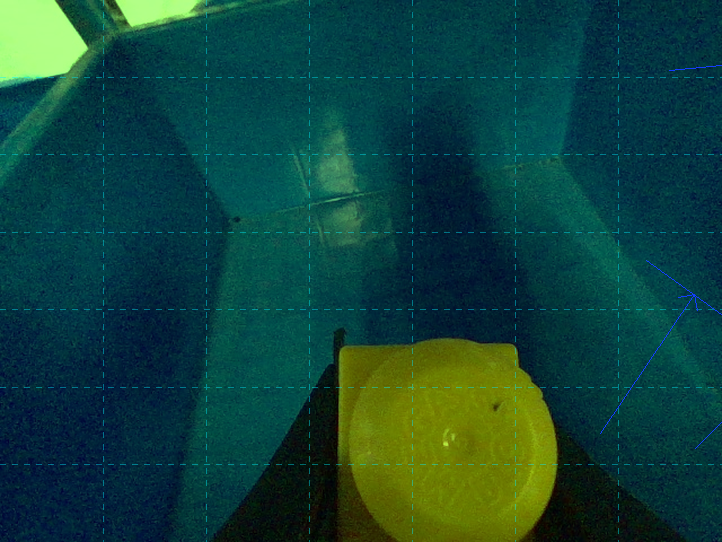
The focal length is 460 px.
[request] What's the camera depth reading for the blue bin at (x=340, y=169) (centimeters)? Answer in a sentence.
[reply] The blue bin at (x=340, y=169) sits about 39.7 cm away.
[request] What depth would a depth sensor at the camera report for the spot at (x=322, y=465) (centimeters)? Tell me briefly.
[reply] 6.6 cm.
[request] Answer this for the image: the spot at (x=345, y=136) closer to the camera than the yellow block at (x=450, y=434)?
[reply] no
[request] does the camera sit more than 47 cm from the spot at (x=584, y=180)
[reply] no
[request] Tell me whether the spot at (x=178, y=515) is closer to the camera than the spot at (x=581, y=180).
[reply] yes
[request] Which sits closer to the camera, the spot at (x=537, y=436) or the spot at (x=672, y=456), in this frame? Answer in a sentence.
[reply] The closer one is the spot at (x=537, y=436).
